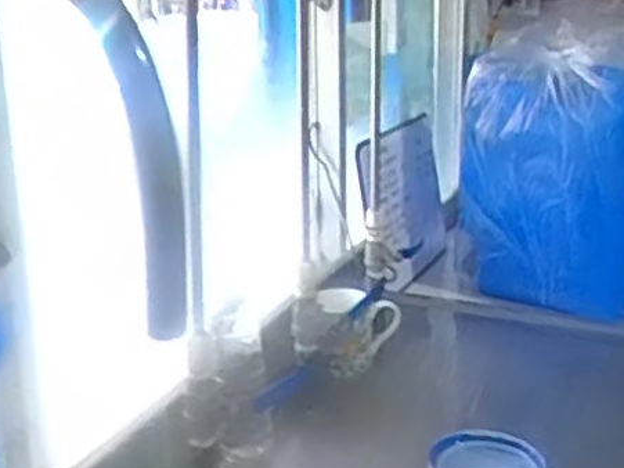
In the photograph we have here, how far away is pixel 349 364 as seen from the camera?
3.899ft

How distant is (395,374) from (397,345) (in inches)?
1.82

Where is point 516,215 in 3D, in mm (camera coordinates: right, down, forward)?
(343, -31, 1448)

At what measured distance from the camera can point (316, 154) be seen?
1355mm

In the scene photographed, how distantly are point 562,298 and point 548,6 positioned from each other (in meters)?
0.865

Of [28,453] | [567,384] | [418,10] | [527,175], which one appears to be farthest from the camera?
[418,10]

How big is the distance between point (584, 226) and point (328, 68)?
1.567 feet

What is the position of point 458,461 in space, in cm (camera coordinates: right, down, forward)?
(15.8, 24.5, 94.0)

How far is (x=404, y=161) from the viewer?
1615 mm

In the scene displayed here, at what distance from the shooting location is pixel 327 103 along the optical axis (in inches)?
53.32

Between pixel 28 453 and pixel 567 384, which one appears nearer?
pixel 28 453

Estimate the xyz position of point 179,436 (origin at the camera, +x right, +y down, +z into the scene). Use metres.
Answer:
(-0.125, 0.191, 0.824)

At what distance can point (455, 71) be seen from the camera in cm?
188.8

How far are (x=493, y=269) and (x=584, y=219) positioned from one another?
0.209 meters

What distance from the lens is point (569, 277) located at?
1411 millimetres

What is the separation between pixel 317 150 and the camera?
1361 millimetres

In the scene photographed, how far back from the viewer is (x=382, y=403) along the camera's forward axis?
4.493ft

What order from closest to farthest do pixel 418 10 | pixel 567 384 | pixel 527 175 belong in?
pixel 567 384 < pixel 527 175 < pixel 418 10

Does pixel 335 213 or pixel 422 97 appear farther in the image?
pixel 422 97

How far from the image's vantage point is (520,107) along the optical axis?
1412mm

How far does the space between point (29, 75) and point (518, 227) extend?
2.919 feet

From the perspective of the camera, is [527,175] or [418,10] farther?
[418,10]

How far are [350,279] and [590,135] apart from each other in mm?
436
